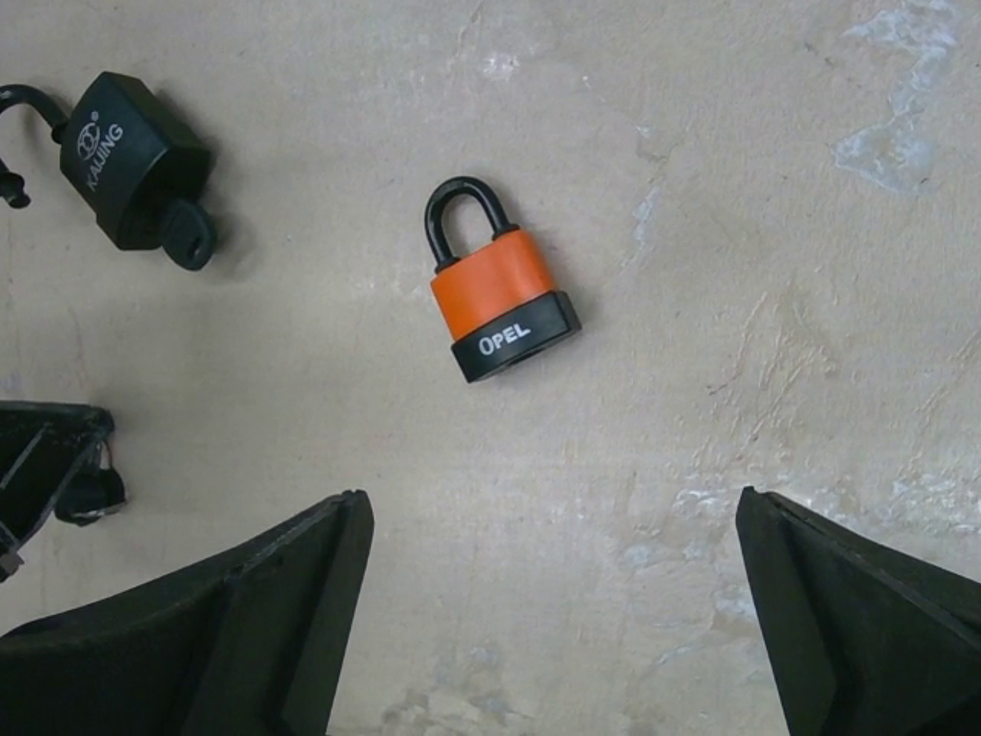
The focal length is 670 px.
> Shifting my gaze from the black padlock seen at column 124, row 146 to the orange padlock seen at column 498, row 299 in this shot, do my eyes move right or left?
right
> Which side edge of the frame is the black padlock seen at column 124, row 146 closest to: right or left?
left
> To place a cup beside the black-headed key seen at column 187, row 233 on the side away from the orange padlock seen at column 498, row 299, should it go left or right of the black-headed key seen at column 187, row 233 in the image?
left
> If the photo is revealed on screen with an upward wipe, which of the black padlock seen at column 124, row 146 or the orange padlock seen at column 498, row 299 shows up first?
the orange padlock
